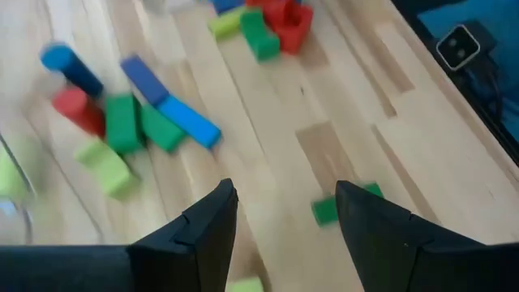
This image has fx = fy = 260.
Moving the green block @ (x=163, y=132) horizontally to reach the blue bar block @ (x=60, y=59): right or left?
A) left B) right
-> A)
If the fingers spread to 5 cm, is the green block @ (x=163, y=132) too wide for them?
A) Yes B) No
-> B)
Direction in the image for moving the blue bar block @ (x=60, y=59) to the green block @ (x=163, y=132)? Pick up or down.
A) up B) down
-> B)
